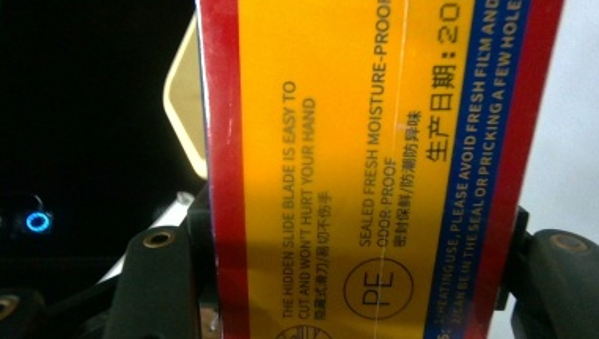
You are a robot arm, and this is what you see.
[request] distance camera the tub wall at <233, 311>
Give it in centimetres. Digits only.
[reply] Not found
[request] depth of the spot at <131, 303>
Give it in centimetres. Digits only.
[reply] 5.5
